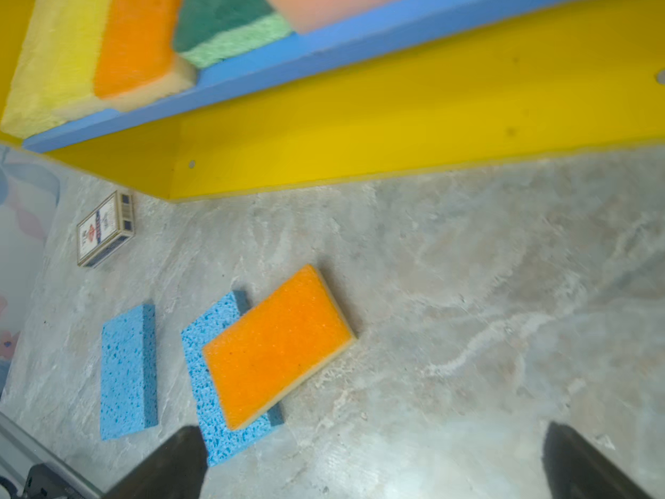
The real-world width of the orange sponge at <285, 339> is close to 0.072 m.
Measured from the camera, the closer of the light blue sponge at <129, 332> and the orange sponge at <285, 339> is the orange sponge.
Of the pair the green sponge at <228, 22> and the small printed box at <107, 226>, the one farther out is the small printed box.
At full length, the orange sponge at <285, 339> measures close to 0.116 m.
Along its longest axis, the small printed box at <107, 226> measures 0.090 m.
